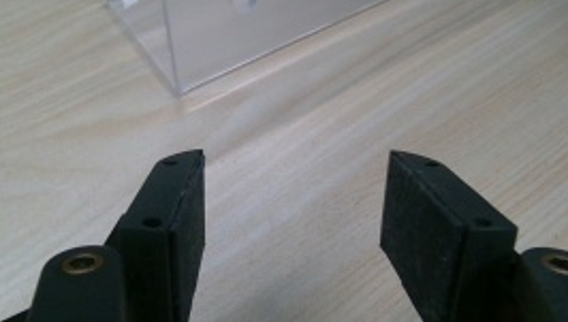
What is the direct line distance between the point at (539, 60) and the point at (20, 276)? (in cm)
Approximately 21.3cm.

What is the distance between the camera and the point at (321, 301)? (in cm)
Approximately 13.6cm.

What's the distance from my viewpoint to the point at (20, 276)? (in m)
Approximately 0.132m.

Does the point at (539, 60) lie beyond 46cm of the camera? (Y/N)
N.

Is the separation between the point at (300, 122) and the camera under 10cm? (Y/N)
N.

